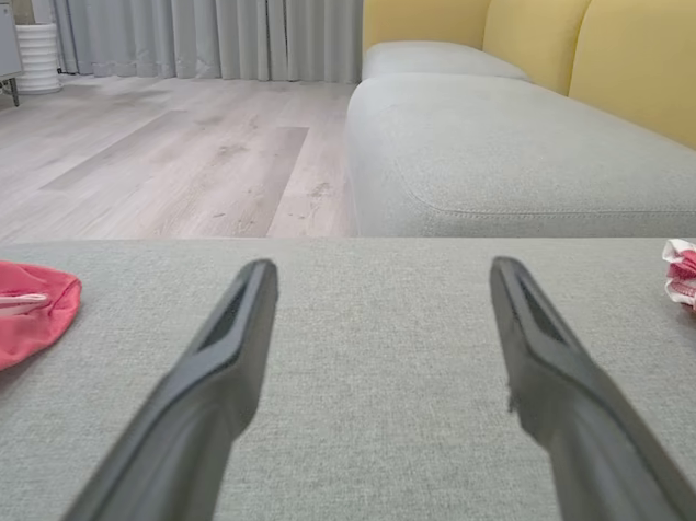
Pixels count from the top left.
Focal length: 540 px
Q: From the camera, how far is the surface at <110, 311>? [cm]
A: 35.5 cm
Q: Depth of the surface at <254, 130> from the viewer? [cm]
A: 235.2 cm
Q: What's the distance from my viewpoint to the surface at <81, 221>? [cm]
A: 143.3 cm
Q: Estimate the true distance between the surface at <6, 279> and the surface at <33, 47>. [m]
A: 3.081 m
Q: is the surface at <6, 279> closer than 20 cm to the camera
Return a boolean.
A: false
